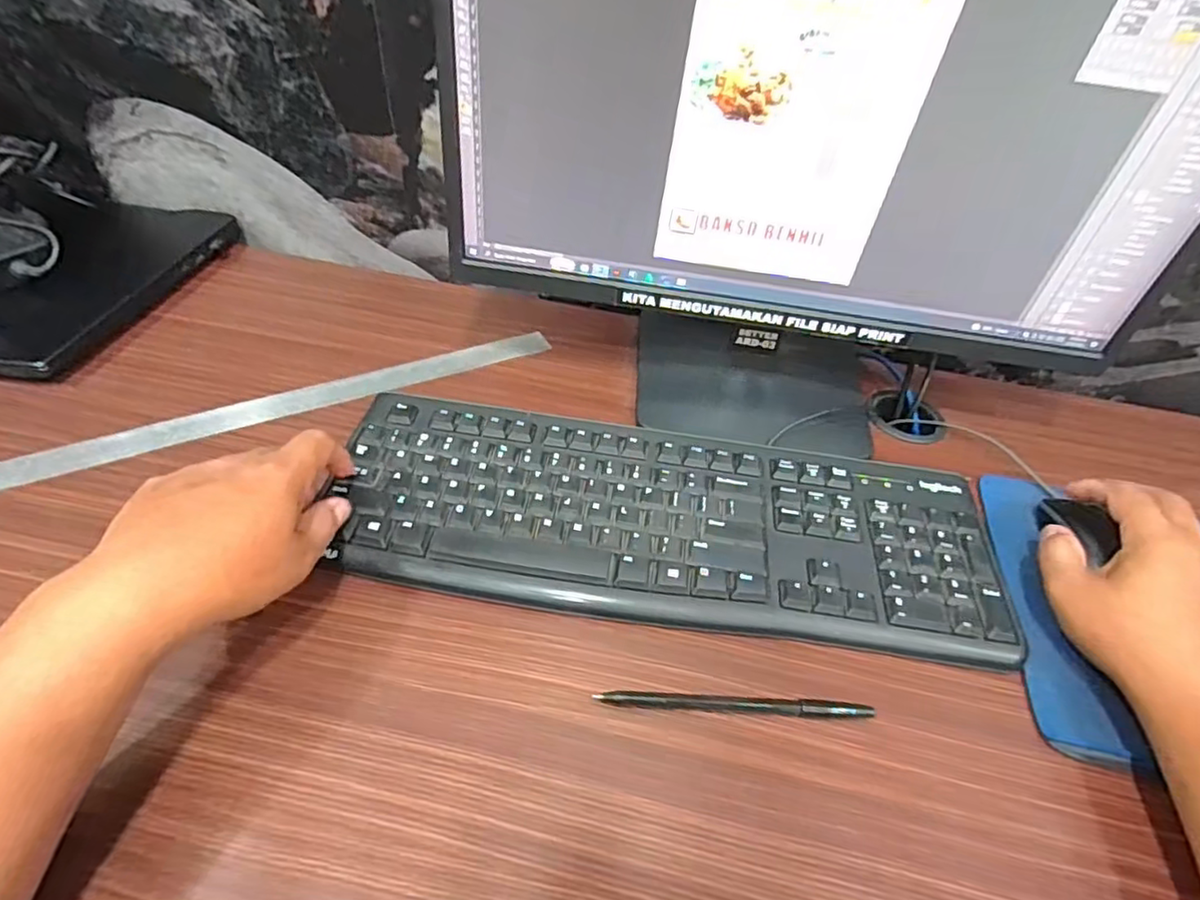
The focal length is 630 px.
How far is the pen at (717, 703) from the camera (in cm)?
34.3
